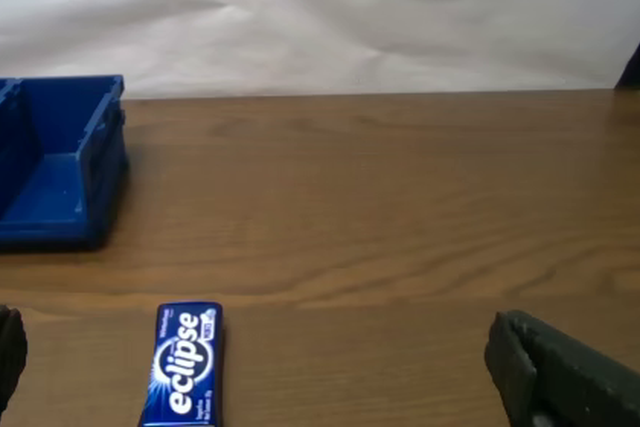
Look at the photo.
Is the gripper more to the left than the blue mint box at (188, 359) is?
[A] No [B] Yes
A
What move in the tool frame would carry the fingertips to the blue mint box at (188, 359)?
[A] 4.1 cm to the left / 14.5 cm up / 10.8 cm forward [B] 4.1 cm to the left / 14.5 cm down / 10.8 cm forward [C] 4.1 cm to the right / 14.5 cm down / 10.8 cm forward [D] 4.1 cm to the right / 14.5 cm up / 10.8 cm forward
B
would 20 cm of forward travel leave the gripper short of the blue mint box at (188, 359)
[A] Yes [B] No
B
